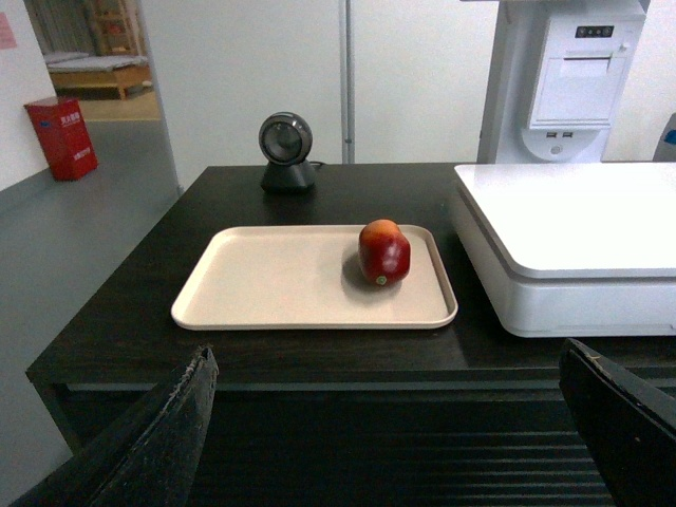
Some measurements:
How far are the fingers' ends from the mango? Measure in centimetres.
~36.9 cm.
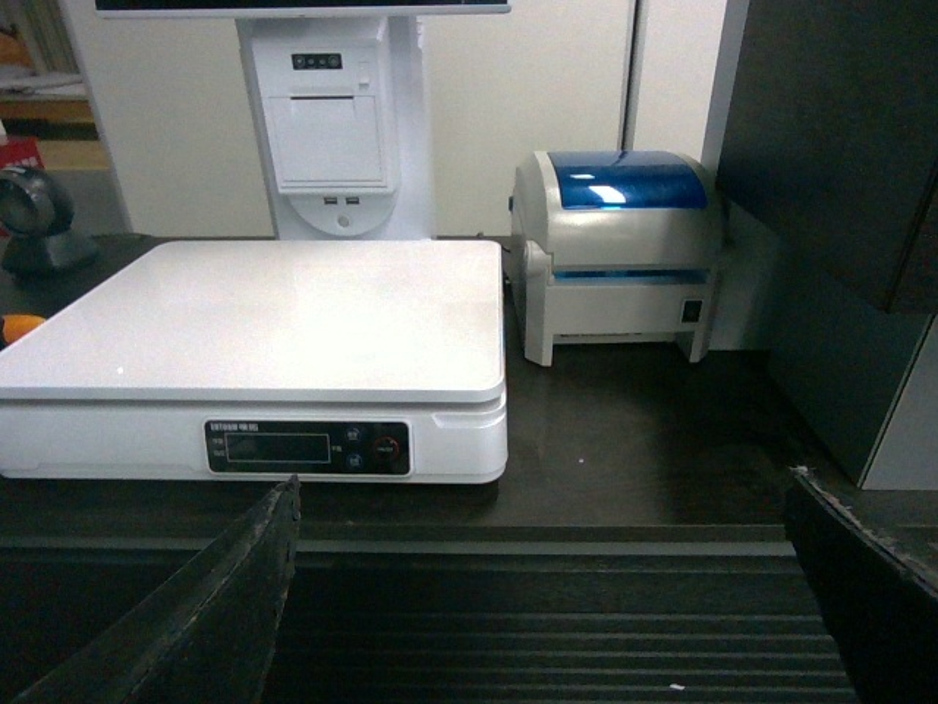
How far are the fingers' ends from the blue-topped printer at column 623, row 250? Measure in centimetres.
~43.2 cm.
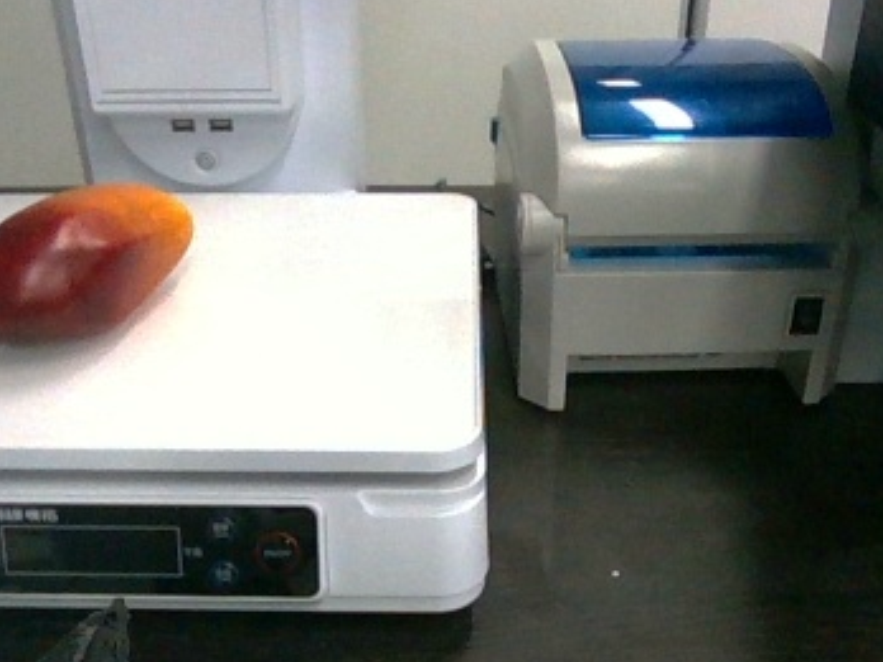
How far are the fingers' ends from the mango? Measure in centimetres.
~36.0 cm.
